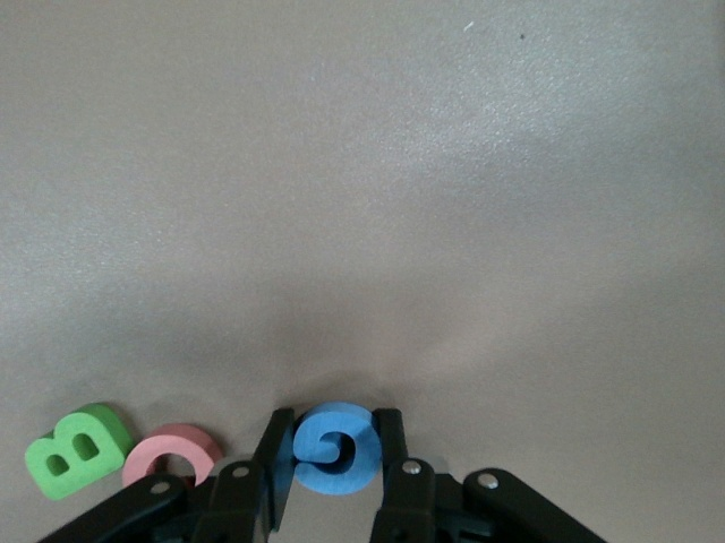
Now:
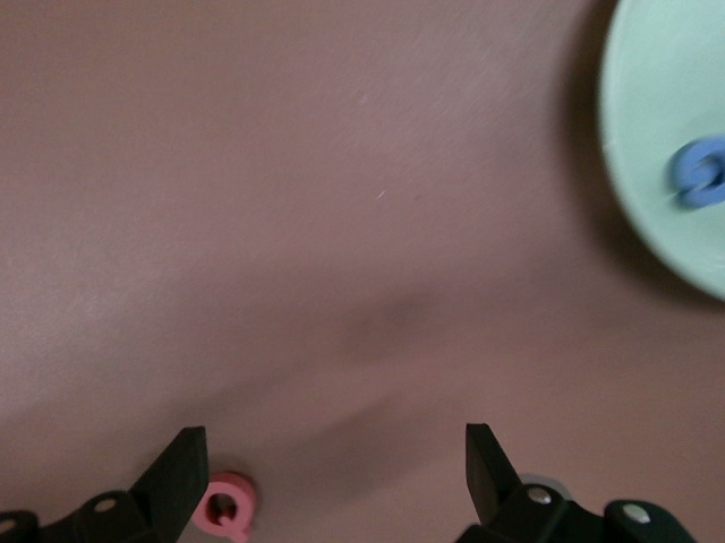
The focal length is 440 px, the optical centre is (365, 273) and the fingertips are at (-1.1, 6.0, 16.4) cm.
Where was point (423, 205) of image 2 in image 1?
[533, 45]
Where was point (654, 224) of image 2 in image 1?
out of view
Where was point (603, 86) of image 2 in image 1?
out of view
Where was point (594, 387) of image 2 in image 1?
out of view
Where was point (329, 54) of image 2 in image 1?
out of view
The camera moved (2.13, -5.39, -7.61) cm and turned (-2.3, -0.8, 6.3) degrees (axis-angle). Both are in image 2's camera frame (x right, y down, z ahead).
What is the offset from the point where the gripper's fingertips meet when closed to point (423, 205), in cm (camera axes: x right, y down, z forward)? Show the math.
In image 1: (533, 45)
Lens distortion: small
Corrected for the turn = (533, 45) rotated by (2.3, 0.8, -6.3) degrees = (516, 3)
Parallax in y = 3 - 205 = -202 px
Pixels from centre = 3 - 273 = -270 px
Depth = (focal length * move down - pixels from centre * move ahead) / parallax = (440 * (-5.39) - (-270) * (-7.61)) / (-202) = (-2371.6 - 2054.7) / (-202) = -4426.3 / (-202) = 21.9 cm
Right of the camera = (x - centre x) * depth / focal length = (423 - 365) * 21.9 / 440 = 2.9 cm
Down from the camera = (y - centre y) * depth / focal length = (205 - 273) * 21.9 / 440 = -3.4 cm
From the fingertips = (right, down, depth) - fingertips = (2.9, -3.4, 21.9) - (-1.1, 6.0, 16.4) = (4.0, -9.4, 5.5) cm
Would closing now pinch that exact spot? no
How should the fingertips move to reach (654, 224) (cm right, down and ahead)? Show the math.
In image 1: out of view, so can't triangulate
Estimated depth ~ 19.1 cm
Right of the camera ~ 12.7 cm
Down from the camera ~ -2.1 cm
From the fingertips = (right, down, depth) - fingertips = (12.7, -2.1, 19.1) - (-1.1, 6.0, 16.4) = (13.8, -8.1, 2.7) cm
Would closing now pinch that exact spot? no
